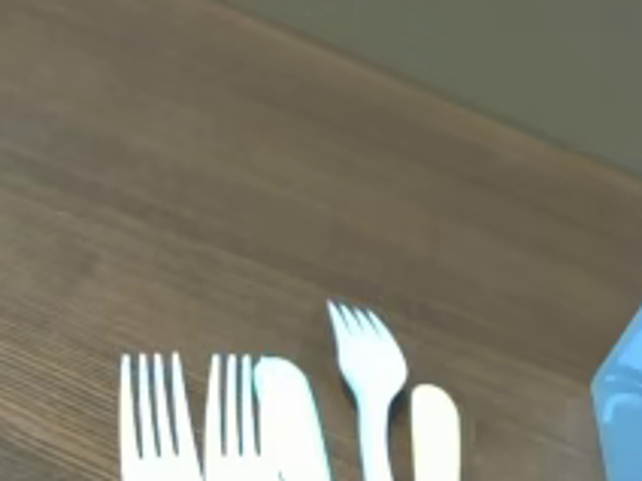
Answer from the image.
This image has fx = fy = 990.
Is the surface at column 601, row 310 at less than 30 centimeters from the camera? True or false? false
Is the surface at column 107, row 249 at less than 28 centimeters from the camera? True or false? false
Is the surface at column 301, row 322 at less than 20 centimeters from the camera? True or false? false
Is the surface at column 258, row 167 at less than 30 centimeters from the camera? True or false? false
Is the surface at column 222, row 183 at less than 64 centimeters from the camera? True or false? true
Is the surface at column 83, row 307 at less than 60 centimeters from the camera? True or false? true
